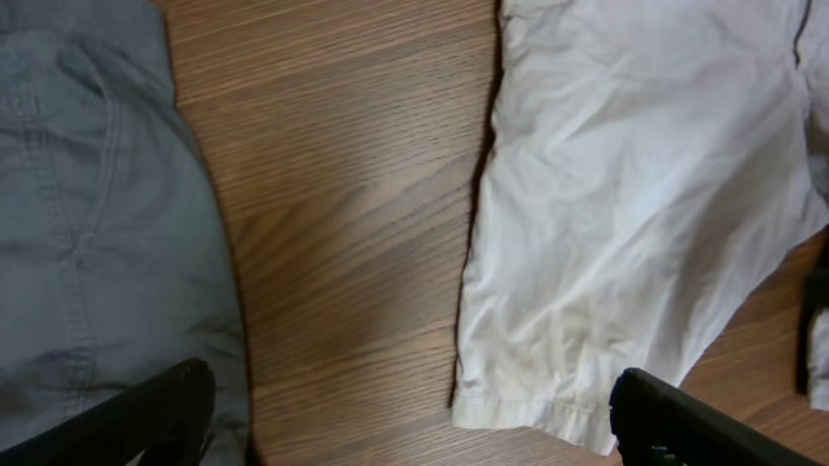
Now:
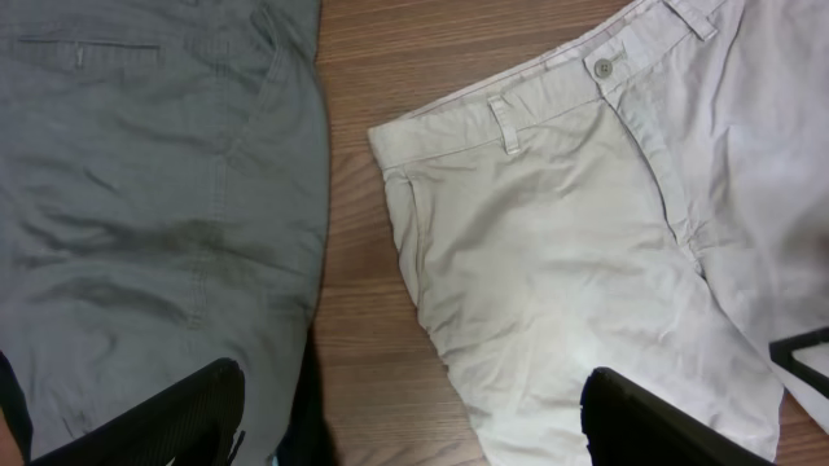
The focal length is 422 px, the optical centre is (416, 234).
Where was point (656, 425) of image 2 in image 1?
on the gripper
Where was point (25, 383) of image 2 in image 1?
out of view
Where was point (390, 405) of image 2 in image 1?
out of view
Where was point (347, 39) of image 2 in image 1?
[214, 66]
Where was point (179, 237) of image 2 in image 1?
[28, 386]
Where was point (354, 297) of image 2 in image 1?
[295, 389]
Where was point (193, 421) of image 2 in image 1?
on the gripper
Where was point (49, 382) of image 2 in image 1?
out of view
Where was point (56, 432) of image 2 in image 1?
out of view
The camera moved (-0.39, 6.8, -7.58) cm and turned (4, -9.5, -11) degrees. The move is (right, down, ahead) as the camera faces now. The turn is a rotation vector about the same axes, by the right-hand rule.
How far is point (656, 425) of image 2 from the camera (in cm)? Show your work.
Same point in image 1: it moves with the camera, so can't triangulate
Depth by eye ≈ 6.9 cm
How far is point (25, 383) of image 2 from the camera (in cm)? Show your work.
Same point in image 1: out of view, so can't triangulate
Depth by eye ≈ 39.7 cm
